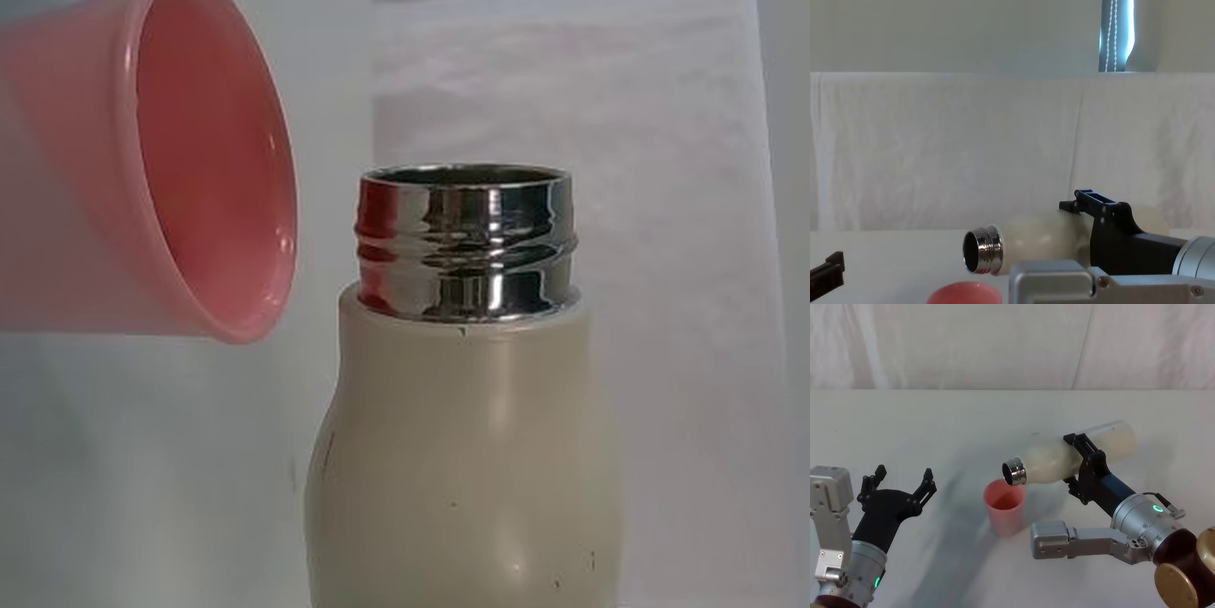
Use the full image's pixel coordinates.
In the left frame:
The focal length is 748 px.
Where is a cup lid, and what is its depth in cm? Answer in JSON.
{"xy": [109, 175], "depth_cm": 11.2}
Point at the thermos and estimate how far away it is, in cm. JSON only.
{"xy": [462, 542], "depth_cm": 13.0}
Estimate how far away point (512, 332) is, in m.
0.12
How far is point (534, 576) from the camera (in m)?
0.13
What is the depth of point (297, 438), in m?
0.40
